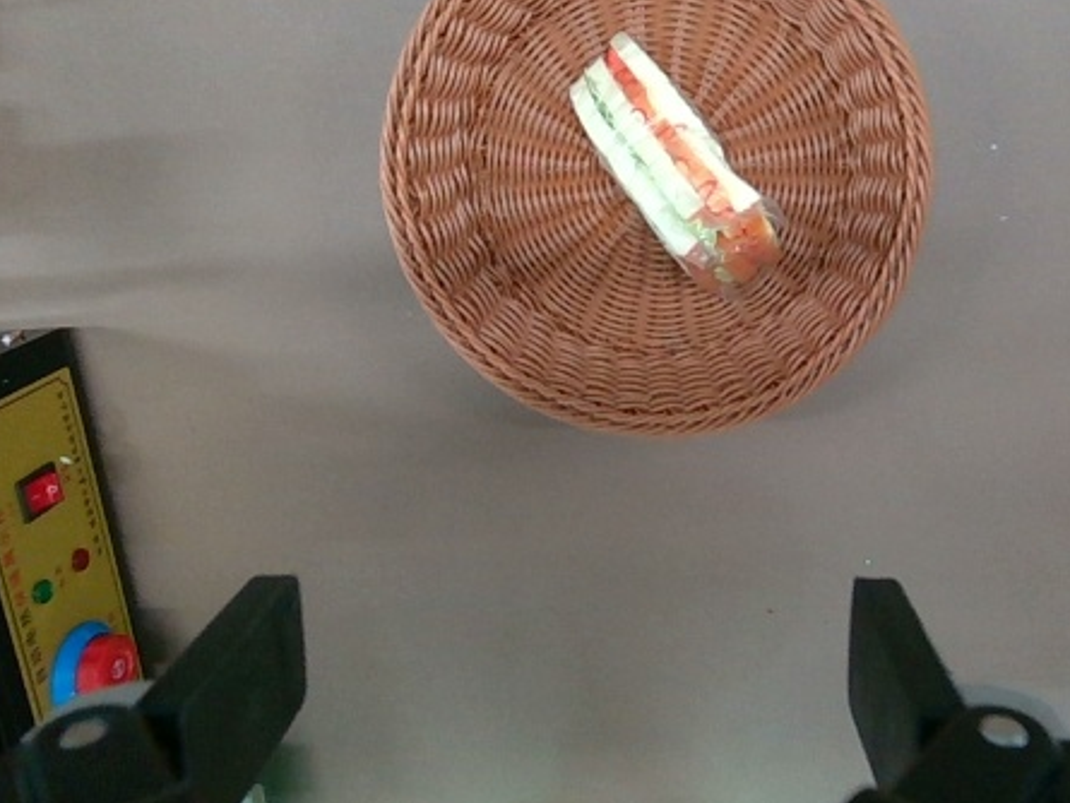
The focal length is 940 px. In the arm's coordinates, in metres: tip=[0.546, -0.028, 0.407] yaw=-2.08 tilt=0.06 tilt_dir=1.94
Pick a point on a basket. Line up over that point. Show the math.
Basket: pixel (542, 275)
Going straight down, the gripper lands at: (655, 239)
Gap right in the picture ≈ -0.068 m
Gap up in the picture ≈ -0.022 m
Picture right, in the arm's axes = (cos(yaw), sin(yaw)) = (cos(-2.08), sin(-2.08)) = (-0.487, -0.873)
Picture up, in the arm's axes = (-sin(yaw), cos(yaw)) = (0.873, -0.487)
Move = gap right × picture right + gap up × picture up = -0.068 × (-0.487, -0.873) + (-0.022) × (0.873, -0.487) = (0.014, 0.070) m
New position = tip + move = (0.546, -0.028) + (0.014, 0.070) = (0.560, 0.042) m
Length of the move = √(0.014² + 0.070²) = 0.071 m
Lined up to begin with (within 0.02 m)? 0.071 ≥ 0.02, so no
